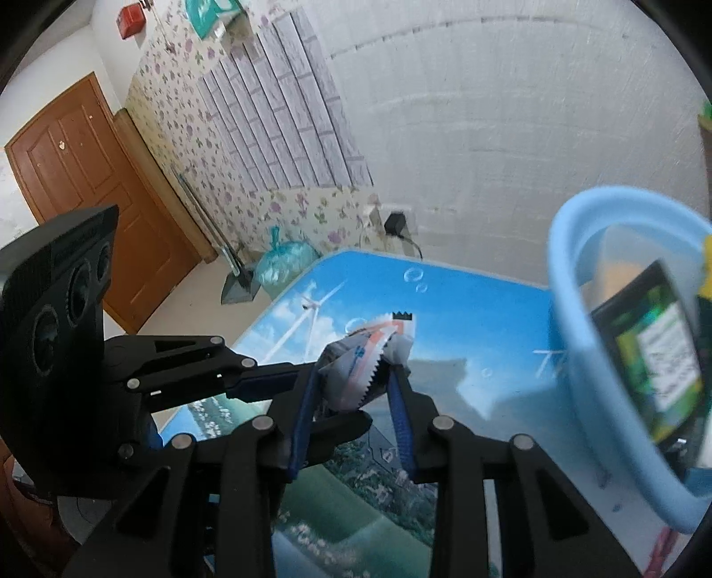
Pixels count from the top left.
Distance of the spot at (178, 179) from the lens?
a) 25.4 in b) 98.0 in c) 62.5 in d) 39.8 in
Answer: d)
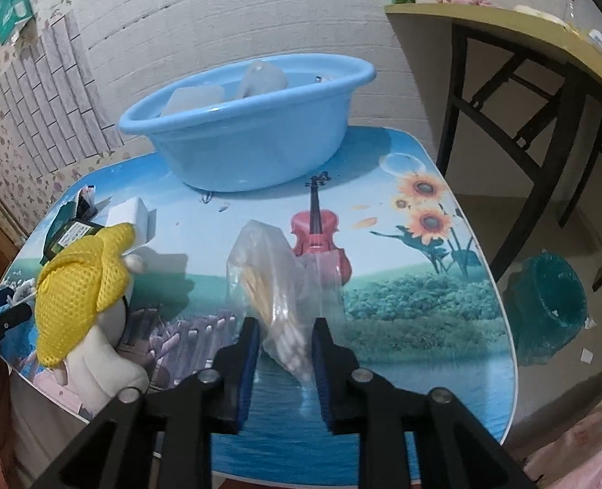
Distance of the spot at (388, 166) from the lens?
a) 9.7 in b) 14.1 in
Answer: a)
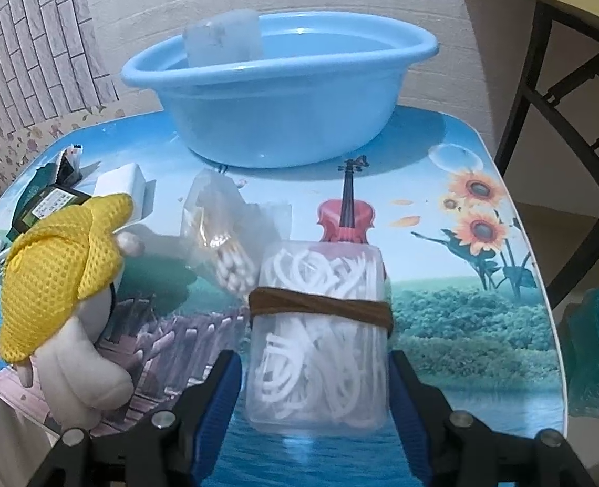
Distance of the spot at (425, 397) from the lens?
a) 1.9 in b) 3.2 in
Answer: b)
